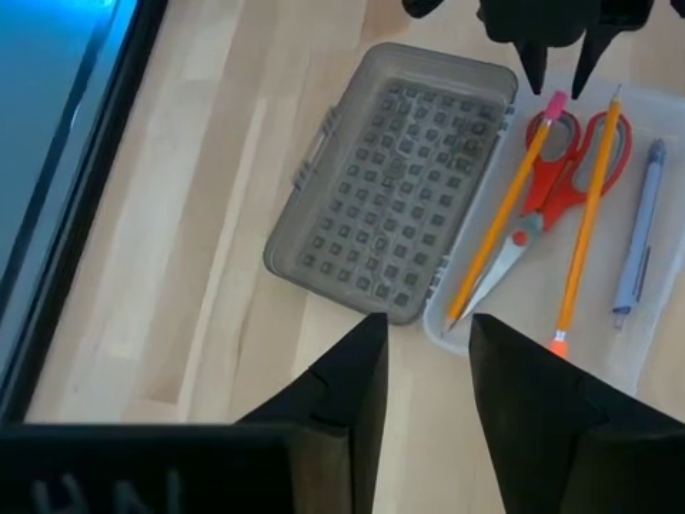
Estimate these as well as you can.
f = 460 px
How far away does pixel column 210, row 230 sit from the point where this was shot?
about 16.8 inches
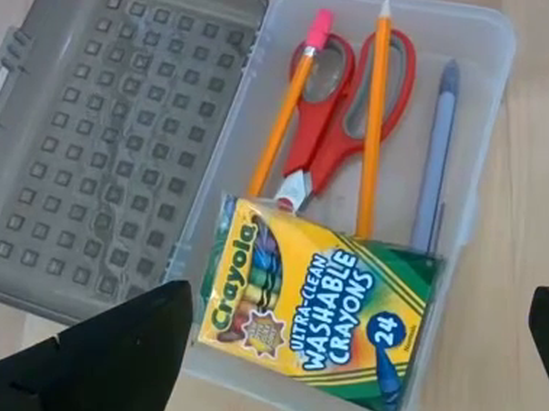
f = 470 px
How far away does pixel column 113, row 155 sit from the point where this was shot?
about 12.1 inches
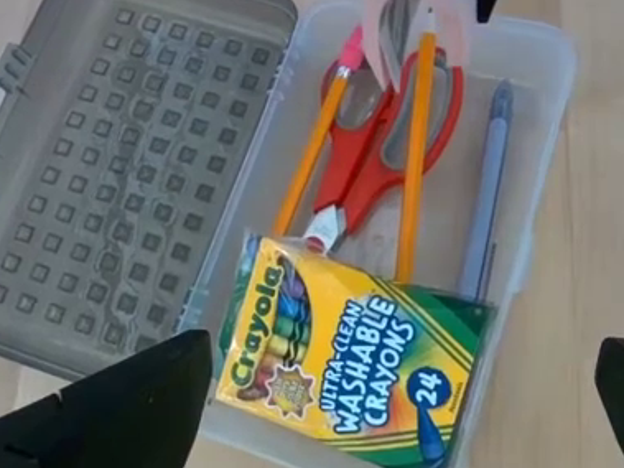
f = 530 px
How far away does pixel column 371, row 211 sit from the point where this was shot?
about 10.5 inches
